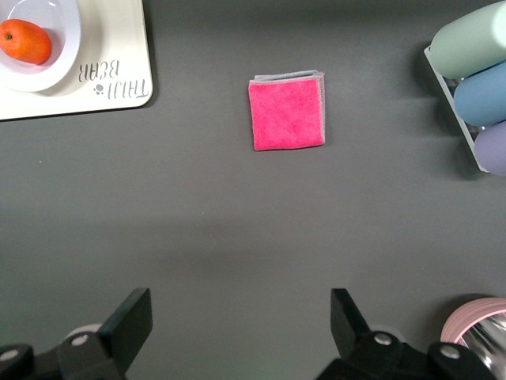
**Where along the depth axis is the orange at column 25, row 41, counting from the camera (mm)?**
508

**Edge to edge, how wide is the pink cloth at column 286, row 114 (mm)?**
122

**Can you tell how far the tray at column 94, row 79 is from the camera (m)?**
0.558

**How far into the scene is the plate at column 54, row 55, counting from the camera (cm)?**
55.8

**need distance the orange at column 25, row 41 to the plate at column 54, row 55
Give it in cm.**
5.2

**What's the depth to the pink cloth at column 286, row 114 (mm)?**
511

